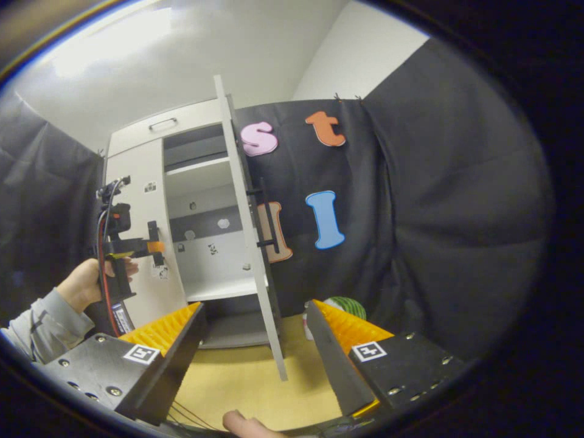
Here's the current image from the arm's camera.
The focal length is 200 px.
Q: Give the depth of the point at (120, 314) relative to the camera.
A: It's 39.9 cm away.
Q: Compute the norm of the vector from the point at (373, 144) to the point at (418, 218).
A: 53.2 cm
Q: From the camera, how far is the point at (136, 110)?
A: Depth: 120.8 cm.
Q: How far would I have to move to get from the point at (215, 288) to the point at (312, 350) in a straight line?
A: Roughly 45.2 cm.
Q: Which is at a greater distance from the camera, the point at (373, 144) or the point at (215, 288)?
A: The farther one is the point at (373, 144).
